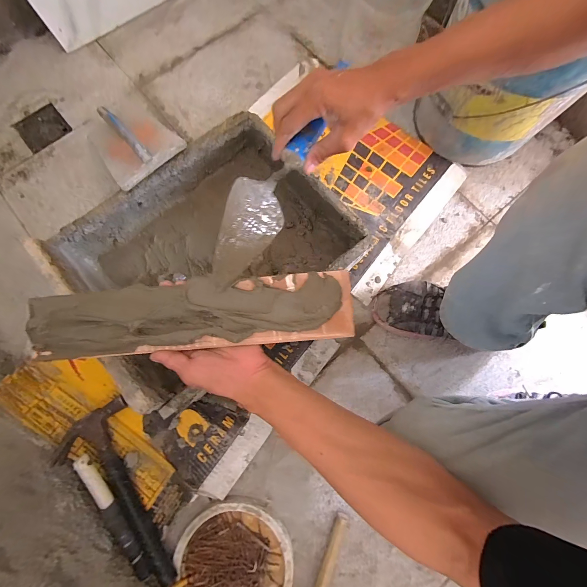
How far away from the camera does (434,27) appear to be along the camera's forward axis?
29.12 inches

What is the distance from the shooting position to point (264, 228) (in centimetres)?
37.5

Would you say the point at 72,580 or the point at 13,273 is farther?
the point at 13,273

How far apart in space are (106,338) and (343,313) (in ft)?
0.94

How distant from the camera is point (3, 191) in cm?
64.4

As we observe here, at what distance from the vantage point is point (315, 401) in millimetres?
318

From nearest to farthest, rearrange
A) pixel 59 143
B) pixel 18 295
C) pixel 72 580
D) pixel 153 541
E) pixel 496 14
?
pixel 496 14 → pixel 72 580 → pixel 153 541 → pixel 18 295 → pixel 59 143

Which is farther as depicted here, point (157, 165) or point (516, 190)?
point (516, 190)

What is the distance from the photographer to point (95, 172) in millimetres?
654

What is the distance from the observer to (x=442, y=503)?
0.821 ft

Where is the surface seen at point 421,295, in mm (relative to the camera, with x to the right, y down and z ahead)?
(247, 4, 546)

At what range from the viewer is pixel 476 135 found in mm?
561

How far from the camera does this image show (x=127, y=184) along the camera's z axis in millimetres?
506

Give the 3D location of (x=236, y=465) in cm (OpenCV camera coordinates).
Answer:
(-10.4, 31.2, 51.1)

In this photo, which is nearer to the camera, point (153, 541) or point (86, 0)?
point (153, 541)

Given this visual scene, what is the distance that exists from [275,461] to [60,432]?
0.40 meters

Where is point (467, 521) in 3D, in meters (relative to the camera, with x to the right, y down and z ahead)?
(0.148, 0.193, 0.240)

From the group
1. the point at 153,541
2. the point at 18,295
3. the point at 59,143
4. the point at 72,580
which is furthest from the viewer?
the point at 59,143

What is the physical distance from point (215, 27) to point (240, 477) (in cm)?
105.2

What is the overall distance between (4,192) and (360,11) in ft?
2.85

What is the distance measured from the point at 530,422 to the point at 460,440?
0.07 meters

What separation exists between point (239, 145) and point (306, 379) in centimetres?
50.4

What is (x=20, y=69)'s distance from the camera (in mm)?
709
